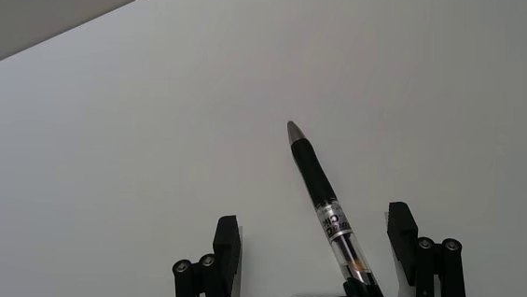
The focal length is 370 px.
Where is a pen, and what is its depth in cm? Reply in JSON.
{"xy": [359, 286], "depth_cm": 17.3}
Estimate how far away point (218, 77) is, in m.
0.248
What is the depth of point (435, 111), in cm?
22.6
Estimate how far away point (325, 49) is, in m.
0.254
